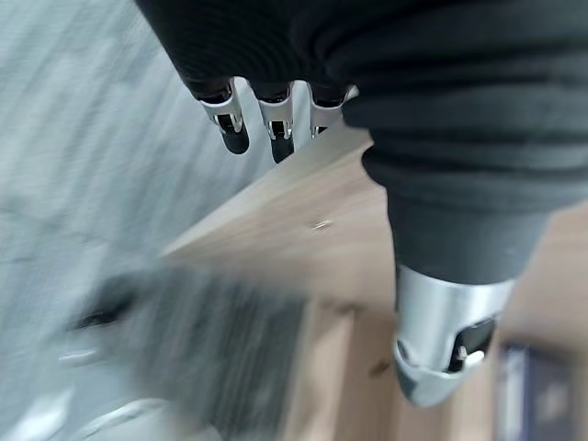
camera to the surface at column 446, row 294 distance pls
I need it in cm. A rough figure will do. Answer in JSON.
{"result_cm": 7}
camera to the surface at column 450, row 314 distance pls
I need it in cm. A rough figure will do. Answer in JSON.
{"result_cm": 7}
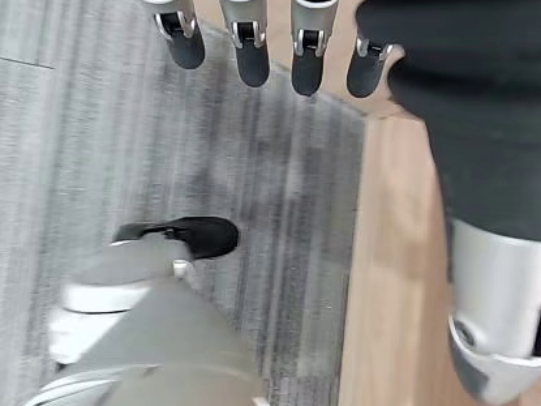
camera to the surface at column 485, row 300 distance pls
I need it in cm. A rough figure will do. Answer in JSON.
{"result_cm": 8}
camera to the surface at column 366, row 136 distance pls
I need it in cm. A rough figure will do. Answer in JSON.
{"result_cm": 73}
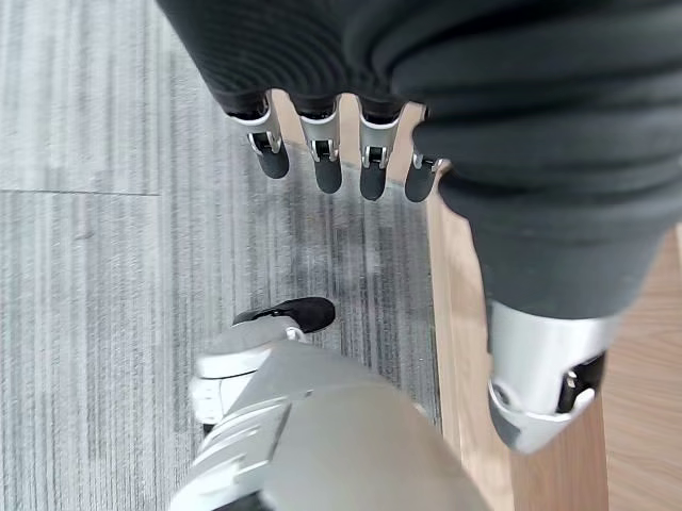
camera to the surface at column 47, row 448 distance pls
I need it in cm. A rough figure will do. Answer in JSON.
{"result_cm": 51}
camera to the surface at column 23, row 37 distance pls
I need it in cm. A rough figure will do. Answer in JSON.
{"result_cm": 56}
